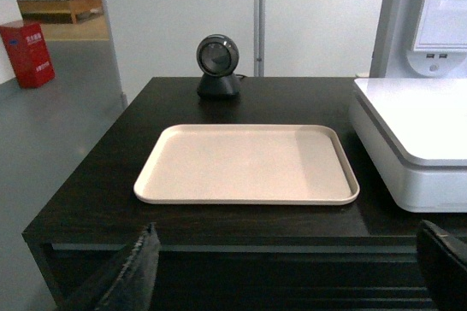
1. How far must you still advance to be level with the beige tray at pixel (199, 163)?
384 mm
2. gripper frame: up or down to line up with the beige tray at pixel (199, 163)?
down
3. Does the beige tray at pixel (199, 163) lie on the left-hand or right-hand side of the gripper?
left
